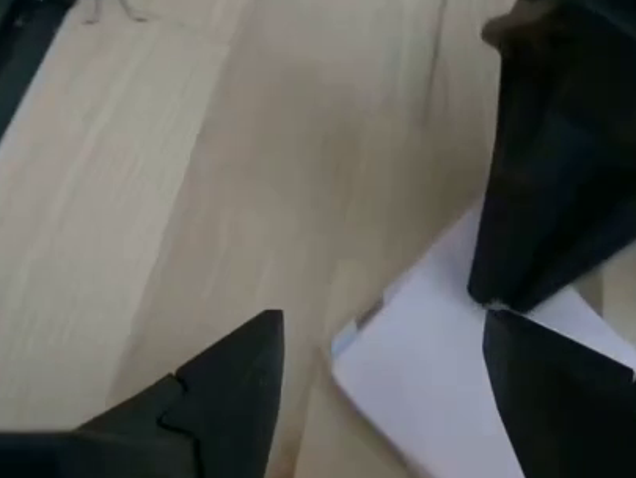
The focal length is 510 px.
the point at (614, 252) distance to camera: 5.3 in
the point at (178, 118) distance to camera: 5.6 in
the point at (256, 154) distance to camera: 5.8 in
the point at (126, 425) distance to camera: 2.4 in
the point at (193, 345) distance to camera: 5.0 in
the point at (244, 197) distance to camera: 5.6 in
